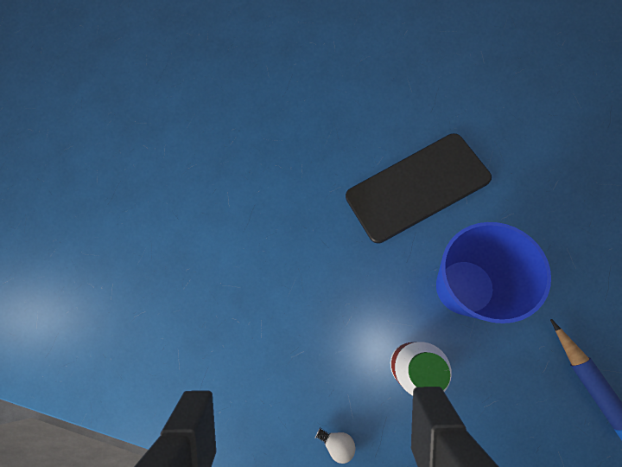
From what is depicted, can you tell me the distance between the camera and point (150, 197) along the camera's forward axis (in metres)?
0.477

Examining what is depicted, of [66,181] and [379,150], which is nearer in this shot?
[379,150]

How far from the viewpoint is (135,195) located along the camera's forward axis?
0.481 m

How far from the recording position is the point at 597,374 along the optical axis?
0.331 meters

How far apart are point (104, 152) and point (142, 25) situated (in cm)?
23.1

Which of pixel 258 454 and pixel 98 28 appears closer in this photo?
pixel 258 454

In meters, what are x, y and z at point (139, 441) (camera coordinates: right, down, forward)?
(-0.187, 0.227, 0.388)

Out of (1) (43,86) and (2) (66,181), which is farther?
(1) (43,86)

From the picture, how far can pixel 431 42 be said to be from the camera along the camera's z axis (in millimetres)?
486

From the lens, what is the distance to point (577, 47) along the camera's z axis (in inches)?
17.84

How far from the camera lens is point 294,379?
0.384 meters

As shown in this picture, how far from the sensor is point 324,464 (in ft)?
1.169

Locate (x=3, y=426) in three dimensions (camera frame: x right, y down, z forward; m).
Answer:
(-1.005, 0.630, 1.157)

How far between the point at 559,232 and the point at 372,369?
0.254 meters

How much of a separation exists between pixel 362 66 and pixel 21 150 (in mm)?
519

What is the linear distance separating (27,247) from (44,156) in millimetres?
140

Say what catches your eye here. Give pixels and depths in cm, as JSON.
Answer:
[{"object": "bottle", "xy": [420, 366], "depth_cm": 27.6}, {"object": "cup", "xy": [493, 273], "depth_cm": 37.2}, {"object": "marker", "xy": [593, 380], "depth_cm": 33.0}, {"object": "phone", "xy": [417, 188], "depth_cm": 41.9}, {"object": "bulb", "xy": [338, 445], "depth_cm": 33.8}]

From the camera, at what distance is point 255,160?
471 mm
